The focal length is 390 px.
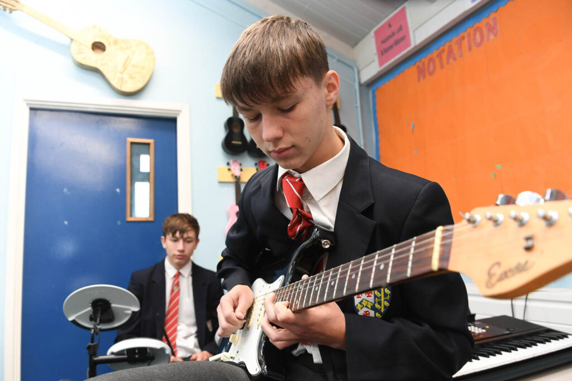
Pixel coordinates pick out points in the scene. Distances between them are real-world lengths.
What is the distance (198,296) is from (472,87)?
1.95 metres

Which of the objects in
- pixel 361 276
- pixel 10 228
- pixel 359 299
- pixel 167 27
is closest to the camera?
pixel 361 276

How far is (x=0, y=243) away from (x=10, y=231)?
8 cm

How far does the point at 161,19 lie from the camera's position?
8.82 ft

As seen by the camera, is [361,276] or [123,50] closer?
[361,276]

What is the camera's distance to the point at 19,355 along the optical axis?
213cm

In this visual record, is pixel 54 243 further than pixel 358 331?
Yes

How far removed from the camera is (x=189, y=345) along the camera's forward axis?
210cm

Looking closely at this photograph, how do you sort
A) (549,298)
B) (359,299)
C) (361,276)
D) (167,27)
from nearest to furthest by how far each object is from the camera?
1. (361,276)
2. (359,299)
3. (549,298)
4. (167,27)

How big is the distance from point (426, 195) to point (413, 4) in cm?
219

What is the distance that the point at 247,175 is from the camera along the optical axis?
275 centimetres

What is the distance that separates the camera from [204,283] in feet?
7.37

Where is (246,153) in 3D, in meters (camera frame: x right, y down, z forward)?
(-0.29, -0.26, 2.79)

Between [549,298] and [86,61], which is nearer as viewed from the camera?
[549,298]

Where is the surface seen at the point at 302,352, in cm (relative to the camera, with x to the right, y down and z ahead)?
(4, 36, 85)

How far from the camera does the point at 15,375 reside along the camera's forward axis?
210 cm

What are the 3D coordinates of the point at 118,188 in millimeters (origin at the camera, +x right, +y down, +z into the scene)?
(-1092, -11, 2535)

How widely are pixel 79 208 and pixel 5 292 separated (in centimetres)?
59

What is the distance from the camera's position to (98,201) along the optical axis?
8.14 feet

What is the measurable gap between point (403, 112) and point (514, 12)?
2.93ft

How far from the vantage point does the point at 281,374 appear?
0.84 m

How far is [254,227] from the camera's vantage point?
111 centimetres

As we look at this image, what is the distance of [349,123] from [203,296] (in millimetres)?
1734
